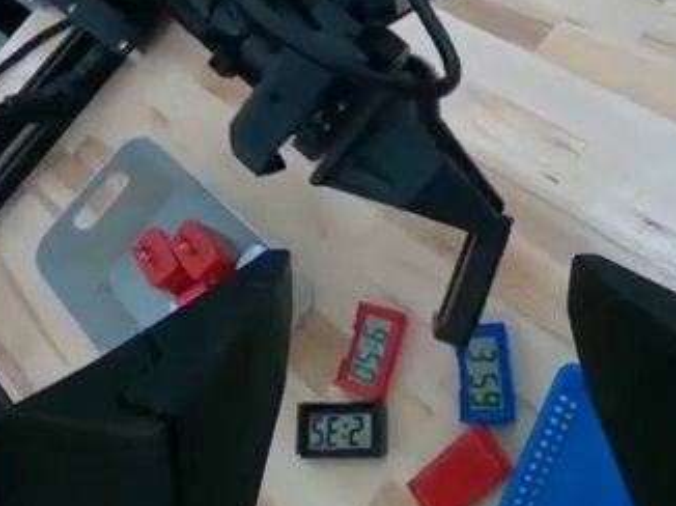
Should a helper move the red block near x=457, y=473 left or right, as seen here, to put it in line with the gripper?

left

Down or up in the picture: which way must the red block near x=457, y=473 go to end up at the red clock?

up

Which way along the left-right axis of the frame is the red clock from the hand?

left

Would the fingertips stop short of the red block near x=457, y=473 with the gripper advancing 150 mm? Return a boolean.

True

